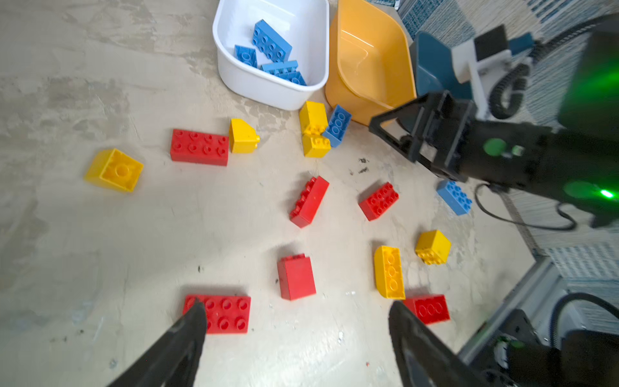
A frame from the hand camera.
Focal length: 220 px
| the flanked blue brick at <334, 133> fingertip range (m) | 0.29 |
| claw alignment to the red lego at <203, 148> (m; use signs: + is left and down) | 0.11, -0.01 |
| depth of the glossy red brick at <226, 308> (m) | 0.22 |
| the glossy red brick at <226, 308> left-right relation to gripper | left |
| TCP to the red lego at <203, 148> along tool axis (m) | 0.19 |
